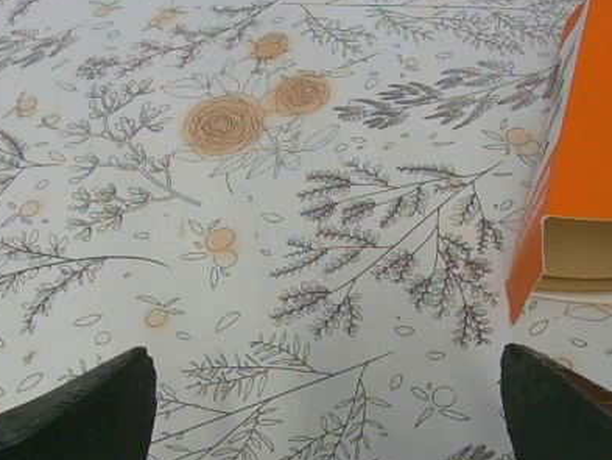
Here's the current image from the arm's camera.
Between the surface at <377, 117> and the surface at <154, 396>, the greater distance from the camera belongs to the surface at <377, 117>.
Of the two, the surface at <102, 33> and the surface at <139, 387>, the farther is the surface at <102, 33>.
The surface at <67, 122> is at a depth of 31.4cm.
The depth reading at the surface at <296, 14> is 33.8cm.
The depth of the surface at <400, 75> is 30.3cm.
